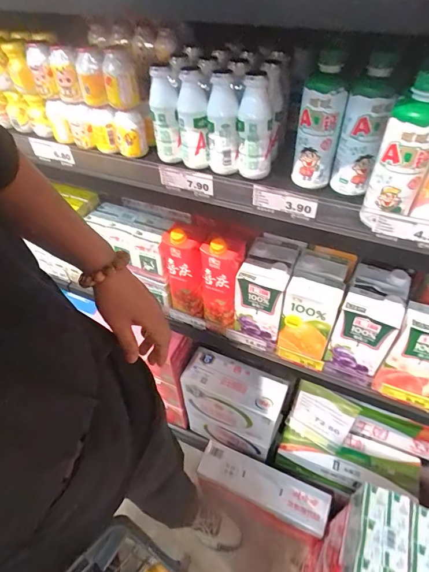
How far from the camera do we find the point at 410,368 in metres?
0.603

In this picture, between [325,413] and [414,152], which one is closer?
[414,152]

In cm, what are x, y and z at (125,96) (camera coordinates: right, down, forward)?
(-13.9, -29.4, 55.1)

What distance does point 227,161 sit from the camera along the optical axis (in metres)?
0.559

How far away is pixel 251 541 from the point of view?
1081 millimetres

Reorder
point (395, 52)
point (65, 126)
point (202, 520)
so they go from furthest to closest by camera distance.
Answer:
1. point (202, 520)
2. point (65, 126)
3. point (395, 52)

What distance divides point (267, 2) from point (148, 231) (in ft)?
1.422

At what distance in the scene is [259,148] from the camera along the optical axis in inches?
20.51

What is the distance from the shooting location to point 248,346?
0.757 metres

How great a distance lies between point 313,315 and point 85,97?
1.734 ft

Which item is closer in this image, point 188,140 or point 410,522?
point 188,140

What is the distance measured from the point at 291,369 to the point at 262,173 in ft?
1.316

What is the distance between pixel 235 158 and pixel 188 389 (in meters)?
0.630

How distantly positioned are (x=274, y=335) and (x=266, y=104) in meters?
0.412

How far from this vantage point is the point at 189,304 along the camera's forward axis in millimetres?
756

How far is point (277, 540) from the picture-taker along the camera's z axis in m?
1.061

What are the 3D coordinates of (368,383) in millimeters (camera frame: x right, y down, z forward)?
(289, 185, 669)

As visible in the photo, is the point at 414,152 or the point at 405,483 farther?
the point at 405,483

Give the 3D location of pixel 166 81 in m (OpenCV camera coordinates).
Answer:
(-0.070, -0.303, 0.525)

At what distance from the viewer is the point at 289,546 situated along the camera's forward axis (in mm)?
1041

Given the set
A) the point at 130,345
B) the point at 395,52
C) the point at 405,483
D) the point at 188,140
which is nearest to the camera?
the point at 395,52

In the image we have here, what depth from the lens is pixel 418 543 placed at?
62.6 cm

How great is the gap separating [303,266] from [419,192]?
0.813 ft
